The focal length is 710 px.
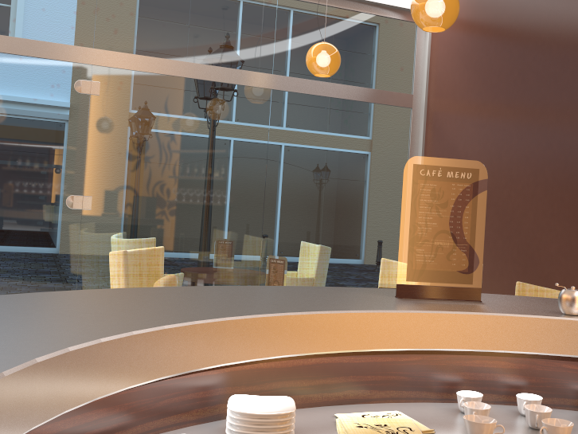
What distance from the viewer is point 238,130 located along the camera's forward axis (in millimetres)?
6683

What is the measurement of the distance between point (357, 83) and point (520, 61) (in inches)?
70.4

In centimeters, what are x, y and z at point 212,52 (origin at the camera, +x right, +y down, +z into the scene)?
(-70, -153, 658)

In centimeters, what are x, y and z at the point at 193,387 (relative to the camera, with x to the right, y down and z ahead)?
(-22, 39, 165)

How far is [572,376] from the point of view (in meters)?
1.95

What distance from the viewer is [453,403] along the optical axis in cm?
197

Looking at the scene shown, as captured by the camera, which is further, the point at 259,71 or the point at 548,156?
the point at 259,71

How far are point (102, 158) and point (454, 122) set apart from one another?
3.29 m

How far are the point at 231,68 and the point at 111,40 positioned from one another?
3.59 feet

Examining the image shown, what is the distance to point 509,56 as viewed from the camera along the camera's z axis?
5.96 metres

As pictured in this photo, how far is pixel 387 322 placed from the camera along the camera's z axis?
1.74 m

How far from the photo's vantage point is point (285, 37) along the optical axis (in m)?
6.81

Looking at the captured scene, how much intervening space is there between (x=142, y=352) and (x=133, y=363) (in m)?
0.03

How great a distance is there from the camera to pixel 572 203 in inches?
200

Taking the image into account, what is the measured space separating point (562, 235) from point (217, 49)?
350 cm

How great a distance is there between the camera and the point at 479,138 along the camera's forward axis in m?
6.33

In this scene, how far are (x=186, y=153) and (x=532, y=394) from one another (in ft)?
16.4

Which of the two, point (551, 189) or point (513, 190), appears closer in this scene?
point (551, 189)

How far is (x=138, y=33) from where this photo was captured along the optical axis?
20.8 feet

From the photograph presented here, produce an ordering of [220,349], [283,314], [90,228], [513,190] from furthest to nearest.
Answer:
[90,228] > [513,190] > [283,314] > [220,349]

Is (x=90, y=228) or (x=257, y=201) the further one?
(x=257, y=201)

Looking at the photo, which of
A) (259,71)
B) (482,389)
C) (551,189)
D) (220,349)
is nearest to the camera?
(220,349)

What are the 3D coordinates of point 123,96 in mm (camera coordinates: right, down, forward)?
(-1463, -1064, 6324)
